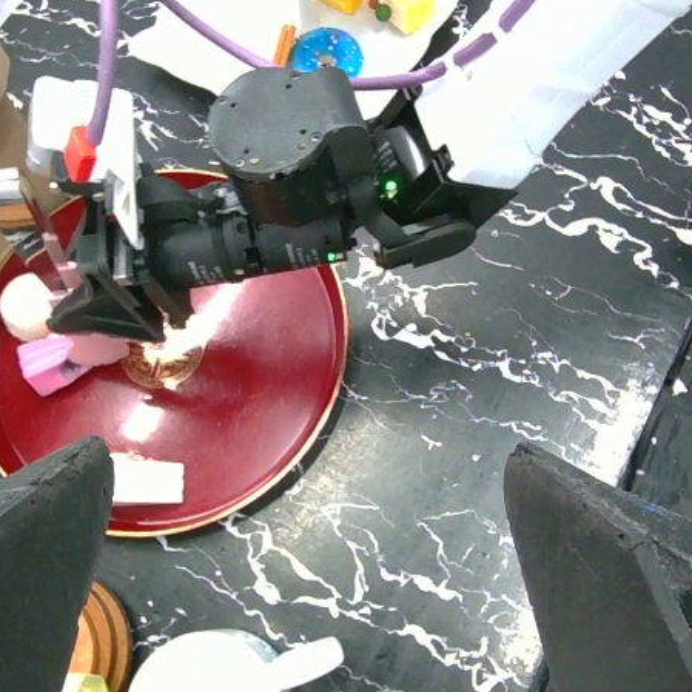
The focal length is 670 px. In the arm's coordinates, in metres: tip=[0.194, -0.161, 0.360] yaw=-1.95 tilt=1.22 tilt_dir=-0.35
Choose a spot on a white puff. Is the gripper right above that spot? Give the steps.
White puff: at (22, 304)
Spot straight below the gripper: (344, 557)
Error right in the image: about -0.253 m
Error up in the image: about 0.193 m
Image right, in the arm's axes = (cos(yaw), sin(yaw)) = (cos(-1.95), sin(-1.95)) = (-0.370, -0.929)
Image up, in the arm's axes = (-sin(yaw), cos(yaw)) = (0.929, -0.370)
Move = error right * image right + error up * image up = -0.253 * (-0.370, -0.929) + 0.193 * (0.929, -0.370) = (0.273, 0.164) m
Target = tip + move = (0.194, -0.161) + (0.273, 0.164) = (0.467, 0.003) m
Distance to move = sqrt(0.273^2 + 0.164^2) = 0.318 m
Lined up (within 0.02 m)? 0.318 >= 0.02, so no
